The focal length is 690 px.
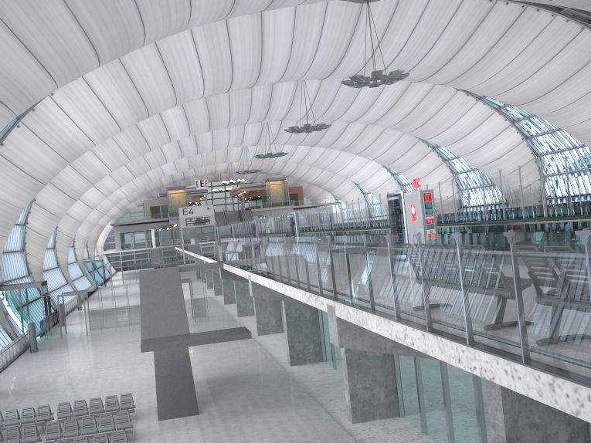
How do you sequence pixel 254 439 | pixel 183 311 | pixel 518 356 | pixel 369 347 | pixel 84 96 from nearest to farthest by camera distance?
pixel 518 356 < pixel 369 347 < pixel 254 439 < pixel 183 311 < pixel 84 96

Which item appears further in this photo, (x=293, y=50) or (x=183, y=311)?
(x=293, y=50)

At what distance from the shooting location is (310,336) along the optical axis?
31.5m

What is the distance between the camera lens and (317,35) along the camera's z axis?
4319 centimetres

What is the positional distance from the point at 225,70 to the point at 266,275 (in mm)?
28699

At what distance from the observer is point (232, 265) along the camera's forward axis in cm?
2551

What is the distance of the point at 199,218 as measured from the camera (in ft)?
100

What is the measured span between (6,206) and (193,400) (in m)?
23.9

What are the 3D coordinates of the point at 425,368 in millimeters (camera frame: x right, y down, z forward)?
(3652, 4144, 19450)

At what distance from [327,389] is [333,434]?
19.4 feet

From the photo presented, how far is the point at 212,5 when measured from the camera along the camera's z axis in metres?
28.4

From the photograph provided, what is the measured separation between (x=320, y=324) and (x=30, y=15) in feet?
58.3

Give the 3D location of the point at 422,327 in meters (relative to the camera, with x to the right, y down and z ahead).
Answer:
(1.38, 1.16, 7.52)

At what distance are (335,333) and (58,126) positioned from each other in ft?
111

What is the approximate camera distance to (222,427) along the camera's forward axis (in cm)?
2221

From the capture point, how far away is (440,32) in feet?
146

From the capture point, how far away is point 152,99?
43882mm

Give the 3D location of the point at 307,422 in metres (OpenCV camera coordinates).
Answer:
(0.39, 6.38, 21.83)

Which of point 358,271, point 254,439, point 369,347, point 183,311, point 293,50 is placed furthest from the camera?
point 293,50

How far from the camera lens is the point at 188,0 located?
27.0 meters

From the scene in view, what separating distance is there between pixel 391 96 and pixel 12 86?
1712 inches

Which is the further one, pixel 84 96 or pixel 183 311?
pixel 84 96

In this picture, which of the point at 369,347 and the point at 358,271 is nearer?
the point at 358,271
